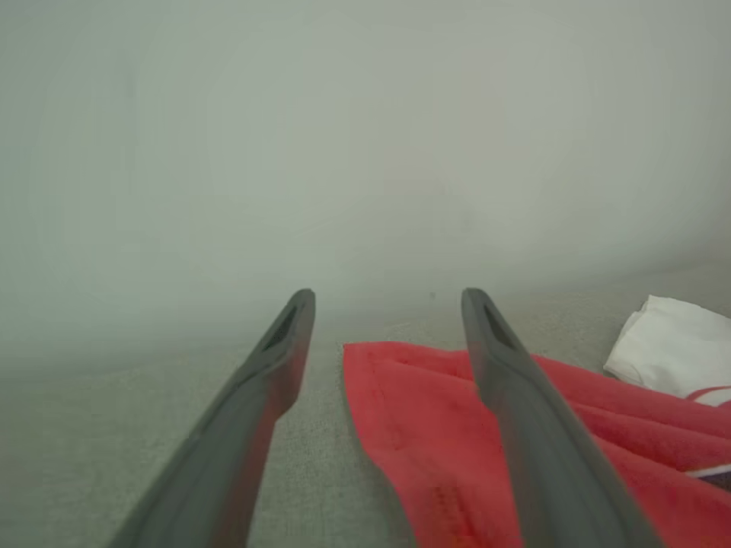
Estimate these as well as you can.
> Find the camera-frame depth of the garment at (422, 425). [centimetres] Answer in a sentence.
The garment at (422, 425) appears at a camera distance of 18.3 cm.
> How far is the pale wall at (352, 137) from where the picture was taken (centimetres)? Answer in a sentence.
The camera sees the pale wall at (352, 137) at a depth of 32.7 cm.
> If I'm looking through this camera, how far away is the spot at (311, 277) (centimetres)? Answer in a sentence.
The camera's distance to the spot at (311, 277) comes out to 38.7 cm.
